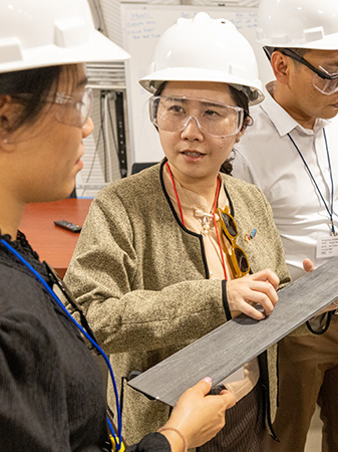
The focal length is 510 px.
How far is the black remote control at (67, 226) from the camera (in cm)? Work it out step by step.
Edge pixels: (54, 221), (81, 231)
Physical size across the line of sight ≈ 16.5 cm
Size in pixels = √((81 - 54)² + (231 - 221)²) = 29 px
Distance = focal length × physical size / size in pixels = 510 × 16.5 / 29 = 290.2 cm
